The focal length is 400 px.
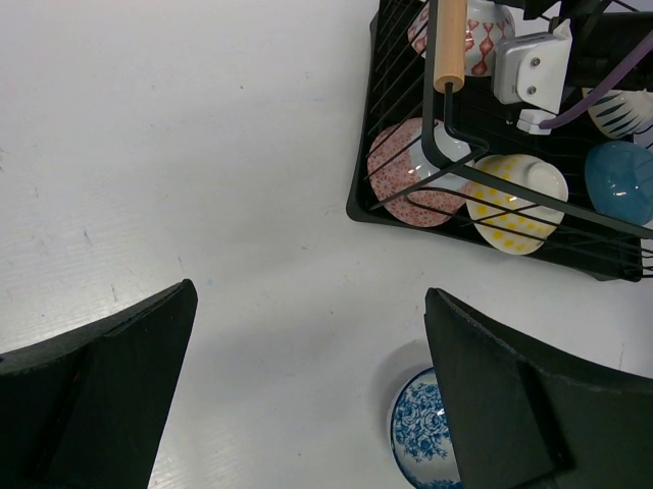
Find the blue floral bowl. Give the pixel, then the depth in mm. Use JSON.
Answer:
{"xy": [416, 438], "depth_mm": 419}

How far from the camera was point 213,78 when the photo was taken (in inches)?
17.35

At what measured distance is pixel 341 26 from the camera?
508mm

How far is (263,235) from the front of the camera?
42.3cm

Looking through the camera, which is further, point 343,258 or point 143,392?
point 343,258

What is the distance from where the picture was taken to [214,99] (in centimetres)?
43.6

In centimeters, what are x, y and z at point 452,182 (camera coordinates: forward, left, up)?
(37.4, -11.9, 6.0)

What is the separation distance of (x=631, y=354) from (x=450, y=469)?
34.6 cm

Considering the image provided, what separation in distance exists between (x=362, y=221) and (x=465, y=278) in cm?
15.1

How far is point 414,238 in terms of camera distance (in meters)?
0.479

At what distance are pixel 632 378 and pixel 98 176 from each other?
0.426 metres

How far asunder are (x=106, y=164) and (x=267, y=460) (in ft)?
1.074

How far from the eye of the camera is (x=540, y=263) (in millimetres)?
534

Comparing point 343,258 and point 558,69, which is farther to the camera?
point 343,258

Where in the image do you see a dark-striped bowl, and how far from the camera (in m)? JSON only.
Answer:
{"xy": [628, 107], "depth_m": 0.491}

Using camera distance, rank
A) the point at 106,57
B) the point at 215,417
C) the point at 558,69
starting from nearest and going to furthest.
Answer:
the point at 558,69
the point at 215,417
the point at 106,57

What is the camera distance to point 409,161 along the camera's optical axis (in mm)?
373

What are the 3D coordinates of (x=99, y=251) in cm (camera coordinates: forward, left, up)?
(37.1, 21.1, -0.4)

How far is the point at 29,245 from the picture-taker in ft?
1.161
